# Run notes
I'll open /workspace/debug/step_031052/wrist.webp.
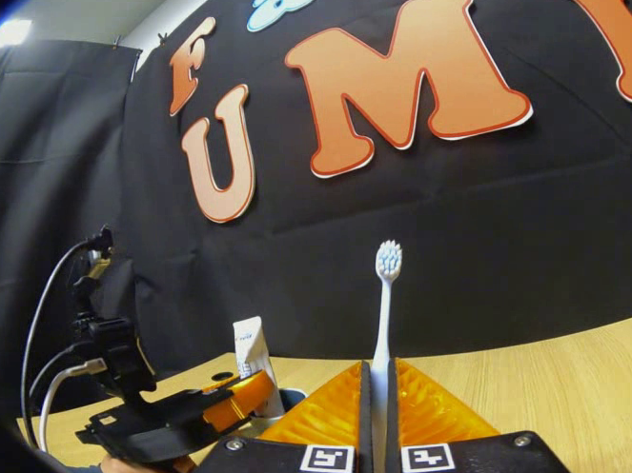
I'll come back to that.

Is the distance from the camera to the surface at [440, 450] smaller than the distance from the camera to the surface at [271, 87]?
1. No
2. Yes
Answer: 2.
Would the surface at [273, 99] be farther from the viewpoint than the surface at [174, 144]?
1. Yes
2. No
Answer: 2.
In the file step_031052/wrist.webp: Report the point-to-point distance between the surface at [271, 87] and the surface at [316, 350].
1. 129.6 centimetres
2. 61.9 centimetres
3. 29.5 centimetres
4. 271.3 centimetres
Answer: 2.
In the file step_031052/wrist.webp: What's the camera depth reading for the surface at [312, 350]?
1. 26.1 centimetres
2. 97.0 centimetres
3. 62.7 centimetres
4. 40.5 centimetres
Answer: 3.
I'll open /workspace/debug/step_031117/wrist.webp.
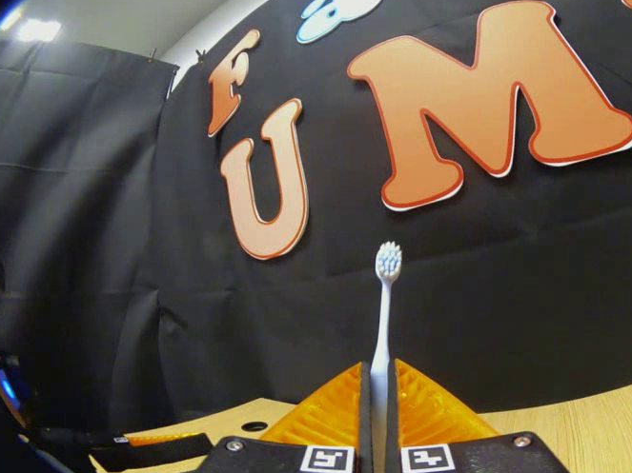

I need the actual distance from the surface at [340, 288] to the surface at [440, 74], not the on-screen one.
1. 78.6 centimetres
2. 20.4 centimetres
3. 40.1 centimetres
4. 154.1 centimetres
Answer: 3.
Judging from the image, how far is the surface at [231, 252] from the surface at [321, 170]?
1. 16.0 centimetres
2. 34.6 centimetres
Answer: 2.
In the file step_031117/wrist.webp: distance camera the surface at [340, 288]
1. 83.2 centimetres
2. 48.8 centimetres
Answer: 2.
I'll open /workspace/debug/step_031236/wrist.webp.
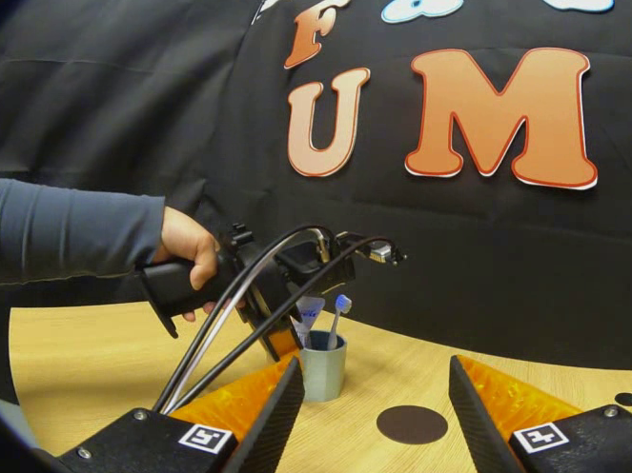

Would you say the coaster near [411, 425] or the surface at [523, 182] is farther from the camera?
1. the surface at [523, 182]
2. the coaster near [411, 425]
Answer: 1.
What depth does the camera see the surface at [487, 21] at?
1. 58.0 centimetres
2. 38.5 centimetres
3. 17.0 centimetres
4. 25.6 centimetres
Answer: 2.
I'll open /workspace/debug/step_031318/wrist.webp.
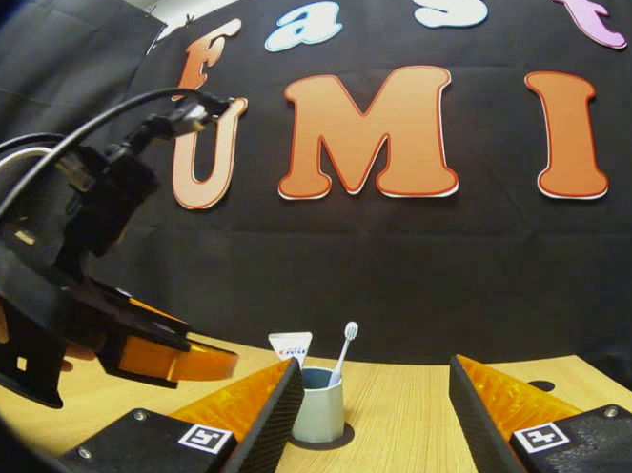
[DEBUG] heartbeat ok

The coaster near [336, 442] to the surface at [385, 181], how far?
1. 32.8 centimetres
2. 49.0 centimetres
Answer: 2.
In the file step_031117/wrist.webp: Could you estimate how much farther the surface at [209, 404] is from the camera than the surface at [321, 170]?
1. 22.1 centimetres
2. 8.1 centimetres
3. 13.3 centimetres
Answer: 1.
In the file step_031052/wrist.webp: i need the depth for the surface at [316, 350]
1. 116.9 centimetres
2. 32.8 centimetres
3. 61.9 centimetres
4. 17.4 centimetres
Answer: 3.
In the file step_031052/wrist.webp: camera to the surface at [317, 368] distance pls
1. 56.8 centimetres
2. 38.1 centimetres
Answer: 1.
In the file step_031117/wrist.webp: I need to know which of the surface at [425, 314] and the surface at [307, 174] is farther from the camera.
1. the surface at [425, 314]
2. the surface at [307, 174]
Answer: 2.
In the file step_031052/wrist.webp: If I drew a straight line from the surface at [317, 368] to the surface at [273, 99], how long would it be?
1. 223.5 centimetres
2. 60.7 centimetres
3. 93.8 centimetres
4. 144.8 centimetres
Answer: 2.
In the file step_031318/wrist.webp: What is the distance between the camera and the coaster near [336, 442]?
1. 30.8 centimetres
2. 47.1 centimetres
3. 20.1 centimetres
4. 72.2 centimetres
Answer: 1.
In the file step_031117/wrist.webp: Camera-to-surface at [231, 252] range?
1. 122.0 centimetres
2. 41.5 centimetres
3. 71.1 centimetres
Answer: 3.
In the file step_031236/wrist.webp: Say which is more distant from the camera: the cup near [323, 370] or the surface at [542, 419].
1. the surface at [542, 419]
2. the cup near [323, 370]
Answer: 2.
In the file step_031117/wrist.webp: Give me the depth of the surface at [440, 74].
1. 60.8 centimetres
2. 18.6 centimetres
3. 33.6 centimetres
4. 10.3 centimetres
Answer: 3.
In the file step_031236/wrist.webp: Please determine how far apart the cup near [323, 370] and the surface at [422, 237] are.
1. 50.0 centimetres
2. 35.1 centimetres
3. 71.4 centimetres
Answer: 2.
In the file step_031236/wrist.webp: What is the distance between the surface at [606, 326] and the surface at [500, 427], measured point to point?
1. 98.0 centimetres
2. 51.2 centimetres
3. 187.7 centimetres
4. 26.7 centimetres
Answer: 2.
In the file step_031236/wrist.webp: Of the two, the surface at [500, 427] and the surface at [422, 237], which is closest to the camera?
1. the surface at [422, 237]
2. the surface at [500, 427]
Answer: 2.
